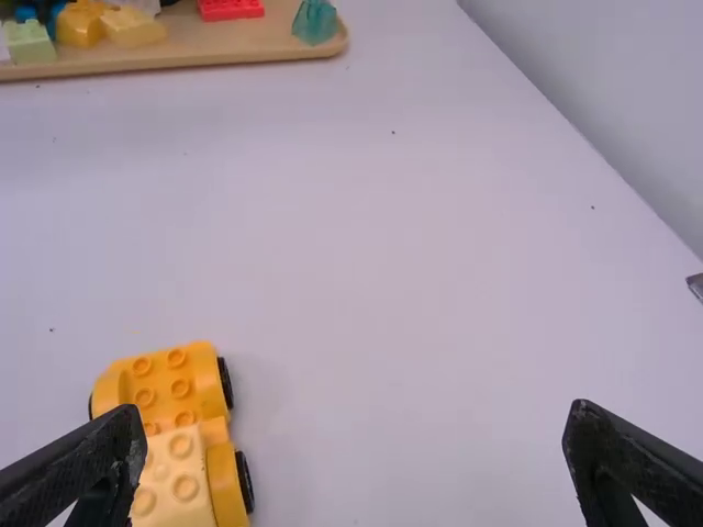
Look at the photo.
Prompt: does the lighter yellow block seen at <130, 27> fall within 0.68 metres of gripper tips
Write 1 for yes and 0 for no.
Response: 1

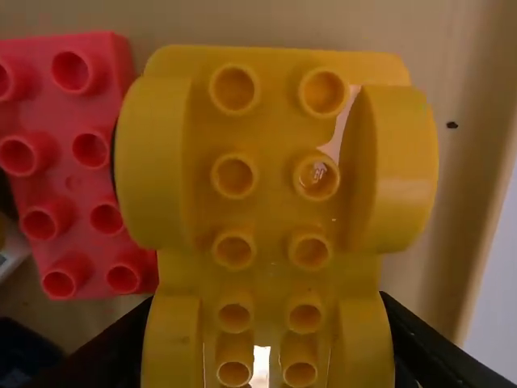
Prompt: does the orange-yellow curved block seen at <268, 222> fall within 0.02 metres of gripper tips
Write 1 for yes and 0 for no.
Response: 0

